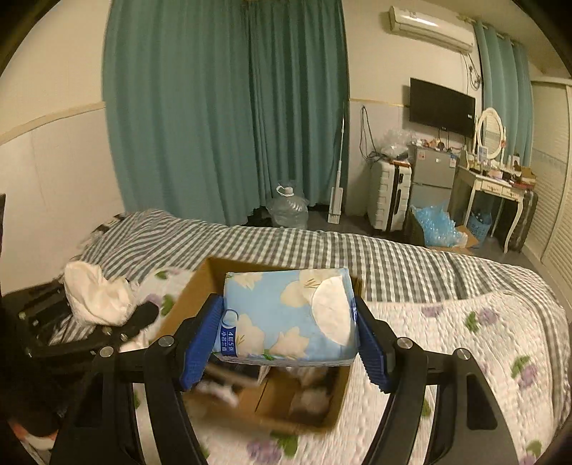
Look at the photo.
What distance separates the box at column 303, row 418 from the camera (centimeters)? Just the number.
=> 19
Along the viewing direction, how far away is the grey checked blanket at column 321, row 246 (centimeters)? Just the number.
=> 49
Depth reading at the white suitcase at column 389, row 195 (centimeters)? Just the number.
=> 154
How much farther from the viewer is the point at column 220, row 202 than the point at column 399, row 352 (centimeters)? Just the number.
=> 148
